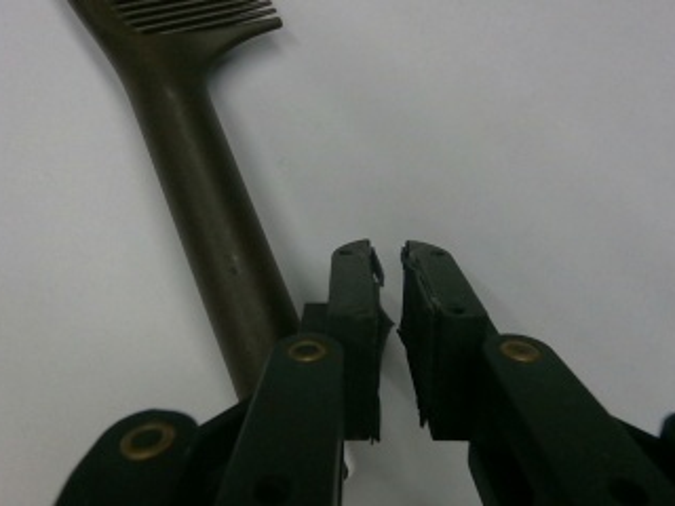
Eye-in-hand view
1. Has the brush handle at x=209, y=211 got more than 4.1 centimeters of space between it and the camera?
yes
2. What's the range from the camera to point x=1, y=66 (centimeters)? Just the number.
12.1
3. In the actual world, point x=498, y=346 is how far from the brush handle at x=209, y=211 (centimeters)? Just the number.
6.3
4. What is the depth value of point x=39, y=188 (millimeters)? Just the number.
116
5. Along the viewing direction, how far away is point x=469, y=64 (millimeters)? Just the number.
135
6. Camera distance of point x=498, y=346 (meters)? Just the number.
0.066
